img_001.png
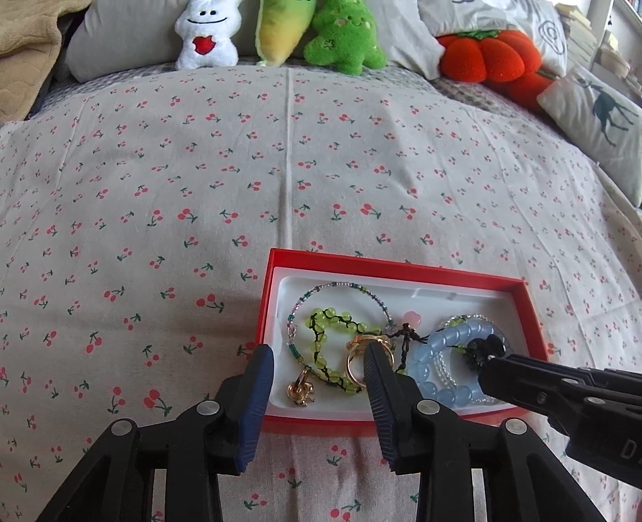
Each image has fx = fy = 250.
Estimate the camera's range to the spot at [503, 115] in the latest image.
0.478 m
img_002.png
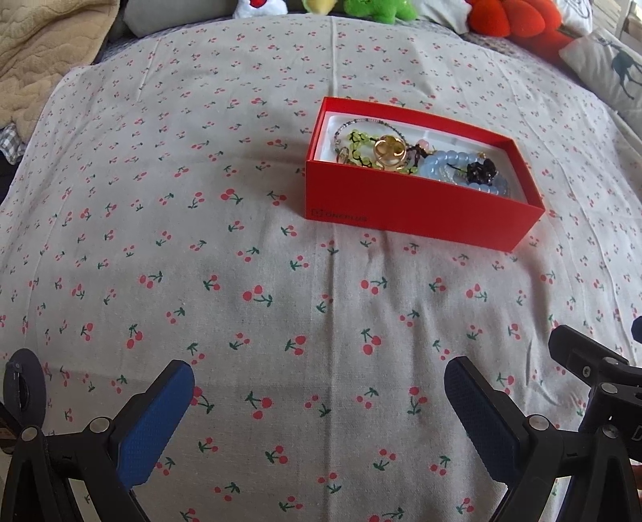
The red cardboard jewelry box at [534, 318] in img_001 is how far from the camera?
0.161 m
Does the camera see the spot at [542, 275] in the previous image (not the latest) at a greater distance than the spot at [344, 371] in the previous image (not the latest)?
yes
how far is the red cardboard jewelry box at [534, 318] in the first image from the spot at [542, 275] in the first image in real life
0.130 m
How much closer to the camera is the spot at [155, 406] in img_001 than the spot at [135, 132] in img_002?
0.139 m
